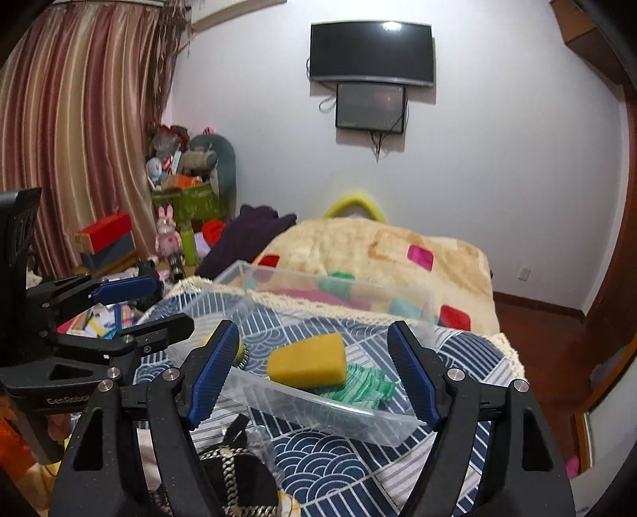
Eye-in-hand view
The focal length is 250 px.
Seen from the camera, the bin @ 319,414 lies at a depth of 165 millimeters.
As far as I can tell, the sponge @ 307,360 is 190 millimeters from the camera.
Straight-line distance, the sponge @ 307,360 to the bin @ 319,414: 46 millimeters.
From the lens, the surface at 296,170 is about 1535 millimeters away.
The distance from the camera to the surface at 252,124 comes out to 1477 millimeters.
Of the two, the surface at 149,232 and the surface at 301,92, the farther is the surface at 149,232.
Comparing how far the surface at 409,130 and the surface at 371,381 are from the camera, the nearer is the surface at 371,381.
